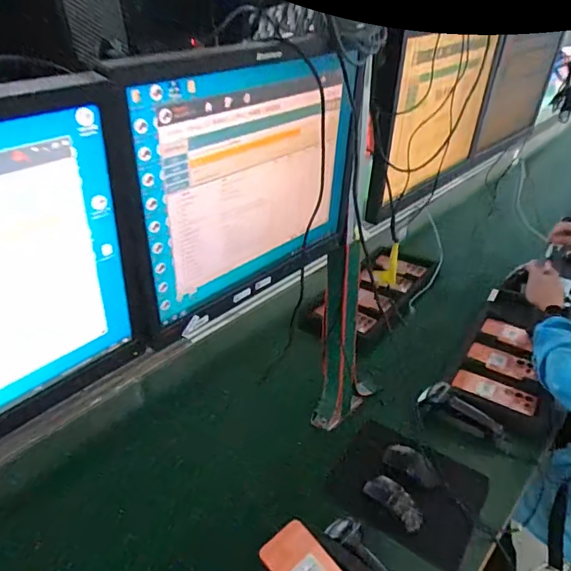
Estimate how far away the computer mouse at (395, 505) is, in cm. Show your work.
Edge pixels: (367, 481), (420, 528)
Actual span across the view ~ 12.7 cm
Span in the image = sqrt((420 - 367)**2 + (528 - 481)**2) = 71 px
Focal length ~ 470 px
Distance from the camera = focal length * actual span / span in the image = 470 * 12.7 / 71 = 84.1 cm
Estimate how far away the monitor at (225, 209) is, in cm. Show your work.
Edge pixels: (139, 55), (194, 330)
Actual span across the view ~ 33.8 cm
Span in the image = sqrt((194 - 139)**2 + (330 - 55)**2) = 280 px
Distance from the camera = focal length * actual span / span in the image = 470 * 33.8 / 280 = 56.7 cm
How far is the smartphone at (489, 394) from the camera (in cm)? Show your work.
Edge pixels: (455, 376), (536, 408)
Actual span across the view ~ 19.9 cm
Span in the image = sqrt((536 - 455)**2 + (408 - 376)**2) = 87 px
Distance from the camera = focal length * actual span / span in the image = 470 * 19.9 / 87 = 107.5 cm
